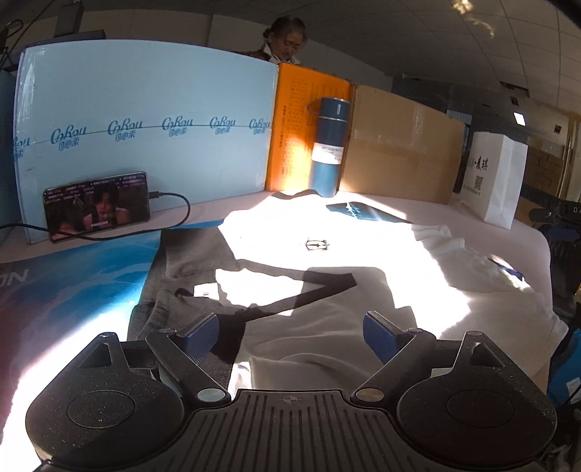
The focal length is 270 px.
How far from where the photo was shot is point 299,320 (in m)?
0.202

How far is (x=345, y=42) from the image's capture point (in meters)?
3.684

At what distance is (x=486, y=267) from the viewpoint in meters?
0.339

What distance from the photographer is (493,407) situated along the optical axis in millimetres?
46

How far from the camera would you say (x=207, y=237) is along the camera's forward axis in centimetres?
29.6

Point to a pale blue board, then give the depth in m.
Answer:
(145, 119), 0.319 m

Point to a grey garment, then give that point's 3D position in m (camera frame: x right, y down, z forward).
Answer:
[189, 261], at (-0.100, 0.010, 0.253)

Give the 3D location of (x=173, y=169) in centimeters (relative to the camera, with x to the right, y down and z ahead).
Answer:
(-18.6, -12.8, 38.9)

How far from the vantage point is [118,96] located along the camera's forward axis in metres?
0.271

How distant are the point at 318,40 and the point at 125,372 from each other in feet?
17.553

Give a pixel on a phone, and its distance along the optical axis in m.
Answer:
[96, 205], 0.297 m

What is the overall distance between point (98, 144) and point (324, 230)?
1.115ft

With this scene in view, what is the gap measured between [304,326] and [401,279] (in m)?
0.139

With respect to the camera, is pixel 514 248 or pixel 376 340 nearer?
pixel 376 340

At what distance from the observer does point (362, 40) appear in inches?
135.21

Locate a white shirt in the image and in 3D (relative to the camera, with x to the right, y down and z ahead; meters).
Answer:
(326, 261), at (0.039, 0.012, 0.297)

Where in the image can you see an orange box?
(294, 130)

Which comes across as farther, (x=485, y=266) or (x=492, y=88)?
(x=492, y=88)

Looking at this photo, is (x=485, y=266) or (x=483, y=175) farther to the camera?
(x=483, y=175)

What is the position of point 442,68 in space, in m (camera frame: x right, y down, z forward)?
(2.777, -3.353, 3.578)

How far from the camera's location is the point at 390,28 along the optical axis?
2705 millimetres

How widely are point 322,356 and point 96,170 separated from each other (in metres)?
0.362
